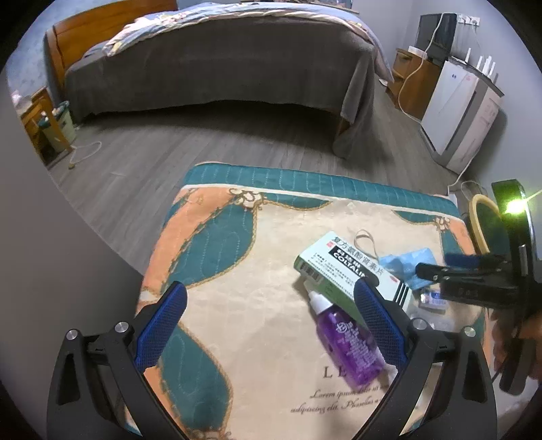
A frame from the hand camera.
Is the separation between the surface at (234, 69) and the camera under 1.3 m? True or false?

True

Okay, the surface at (389, 135) versus the surface at (104, 195): which one's closer to the camera?

surface at (104, 195)

Estimate how far from the lens the surface at (188, 253) is. In metres, please. No need to be exact. Leave out the unit.

0.23

Can you tell how far the surface at (403, 187) is from the camera? In metres, please. No need to be exact. Leave out the unit.

0.67

